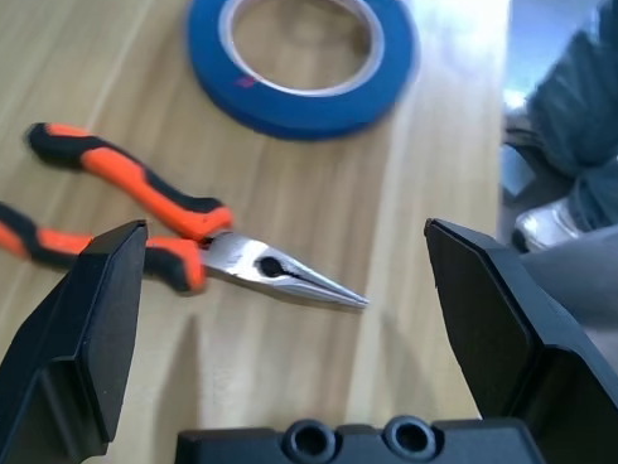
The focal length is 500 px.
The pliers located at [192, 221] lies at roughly 21.1 centimetres from the camera.
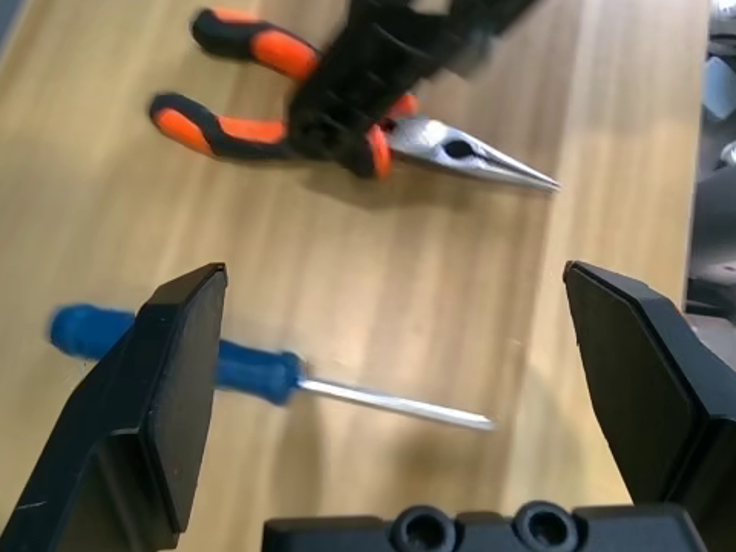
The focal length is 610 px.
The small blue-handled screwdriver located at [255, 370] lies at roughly 21.5 centimetres from the camera.
